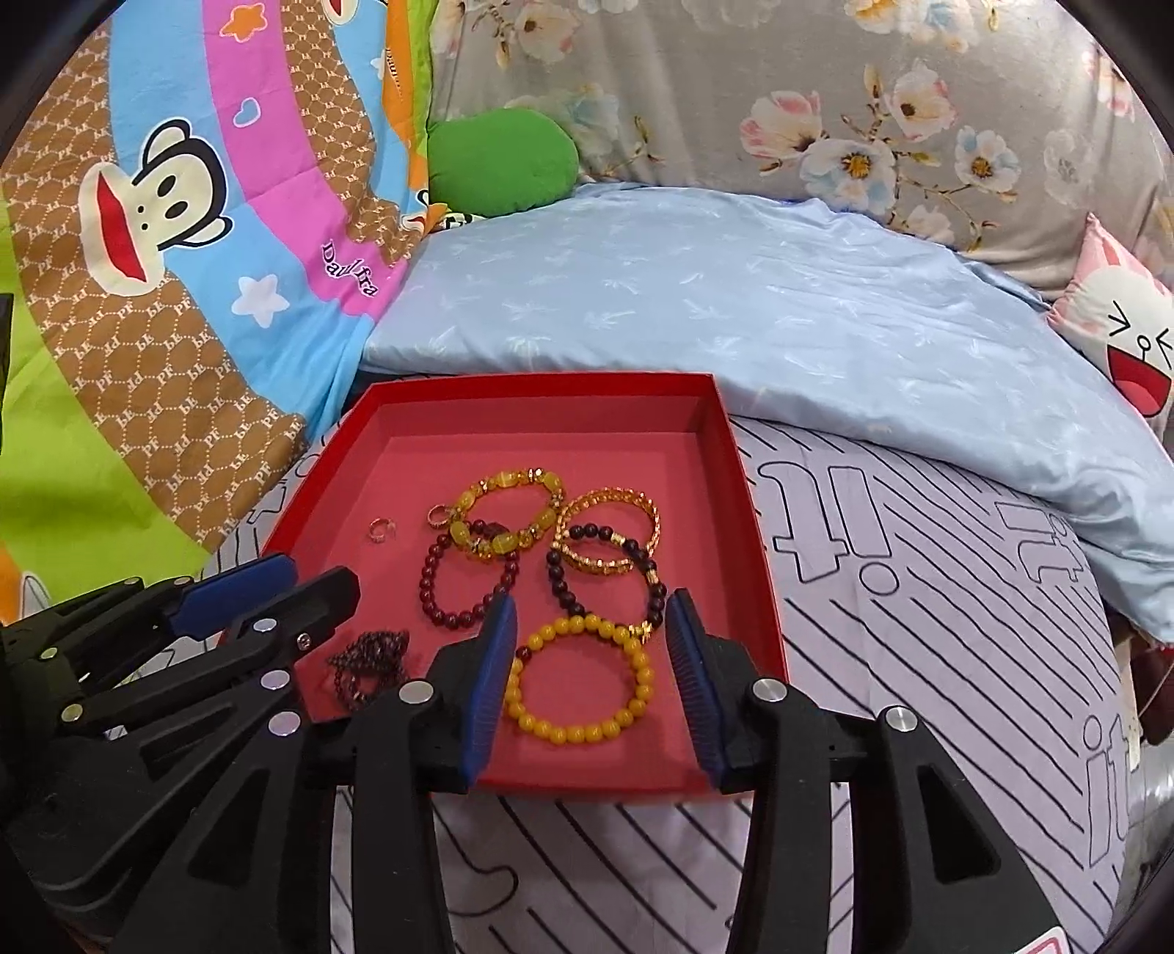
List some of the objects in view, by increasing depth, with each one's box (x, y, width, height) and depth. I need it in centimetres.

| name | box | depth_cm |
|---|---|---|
| dark brown bead bracelet | [326, 630, 83, 82] | 17.6 |
| dark brown bead bracelet | [419, 520, 100, 110] | 21.2 |
| dark brown bead bracelet | [547, 523, 120, 118] | 21.6 |
| gold bracelet | [426, 468, 138, 93] | 23.4 |
| gold bracelet | [552, 487, 109, 88] | 23.8 |
| gold ring | [367, 517, 29, 27] | 26.1 |
| red box | [266, 373, 520, 425] | 31.5 |
| light blue blanket | [365, 187, 809, 455] | 38.6 |
| green pillow | [428, 108, 150, 109] | 72.3 |

